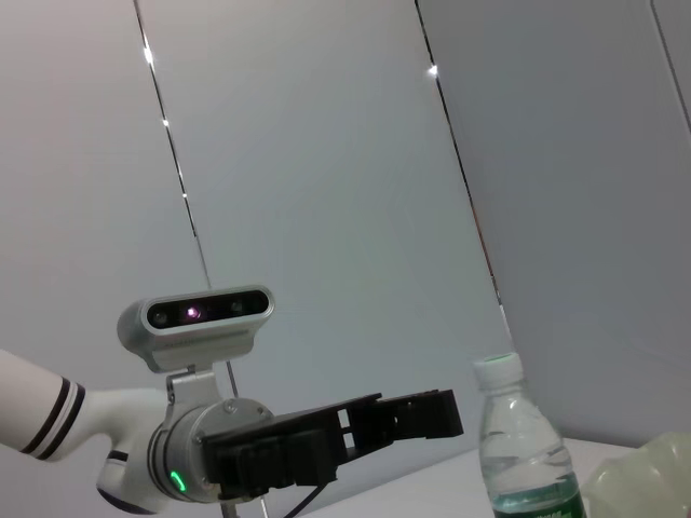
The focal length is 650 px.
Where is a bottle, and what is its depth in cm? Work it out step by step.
Location: (524, 447)
Edges: (478, 451), (557, 433)
Size in pixels = √((557 − 478)² + (451 − 433)²) = 81 px
Physical size ≈ 5.4 cm
Distance = focal length × physical size / size in pixels = 650 × 5.4 / 81 = 43.3 cm
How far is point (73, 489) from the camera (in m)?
0.770
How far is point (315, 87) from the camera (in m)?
0.929
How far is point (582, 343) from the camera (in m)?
0.814
